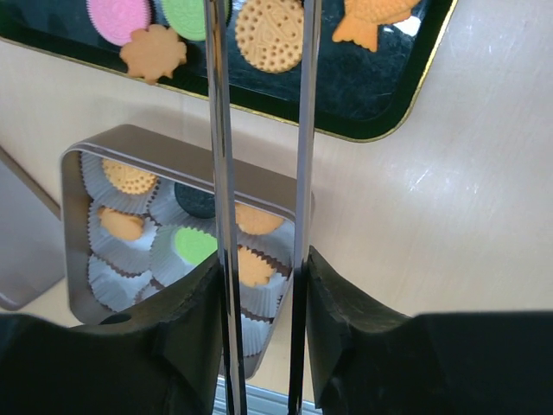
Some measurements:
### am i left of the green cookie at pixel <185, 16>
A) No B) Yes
A)

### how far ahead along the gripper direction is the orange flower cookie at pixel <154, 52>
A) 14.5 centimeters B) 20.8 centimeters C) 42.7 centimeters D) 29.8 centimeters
A)

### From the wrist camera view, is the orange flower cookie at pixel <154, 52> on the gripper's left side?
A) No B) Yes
B)

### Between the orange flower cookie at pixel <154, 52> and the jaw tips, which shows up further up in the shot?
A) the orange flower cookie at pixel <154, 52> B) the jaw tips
A)

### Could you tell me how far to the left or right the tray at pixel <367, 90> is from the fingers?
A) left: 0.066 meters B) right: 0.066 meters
B)

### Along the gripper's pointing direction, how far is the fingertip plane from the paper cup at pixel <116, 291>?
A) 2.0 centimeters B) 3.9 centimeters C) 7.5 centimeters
C)

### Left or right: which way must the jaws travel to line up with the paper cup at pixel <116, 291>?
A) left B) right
A)

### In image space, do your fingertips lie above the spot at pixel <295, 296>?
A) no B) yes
B)

